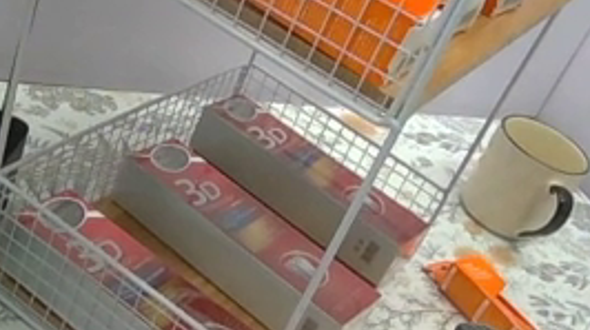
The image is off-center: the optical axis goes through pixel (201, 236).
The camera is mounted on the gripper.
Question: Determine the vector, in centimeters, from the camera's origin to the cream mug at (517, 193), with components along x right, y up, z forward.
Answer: [28.3, 3.8, 77.8]

